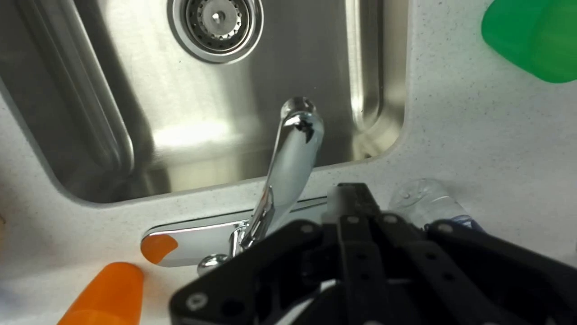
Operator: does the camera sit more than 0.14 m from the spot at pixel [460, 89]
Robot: Yes.
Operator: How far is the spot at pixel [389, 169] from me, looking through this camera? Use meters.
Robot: Approximately 0.380 m.
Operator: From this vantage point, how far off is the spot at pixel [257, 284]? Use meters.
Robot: Approximately 0.095 m.
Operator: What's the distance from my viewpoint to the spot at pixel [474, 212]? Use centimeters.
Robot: Approximately 42.5 cm.
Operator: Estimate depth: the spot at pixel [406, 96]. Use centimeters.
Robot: Approximately 34.5 cm.
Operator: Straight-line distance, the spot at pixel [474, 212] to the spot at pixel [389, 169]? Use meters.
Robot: Approximately 0.142 m.
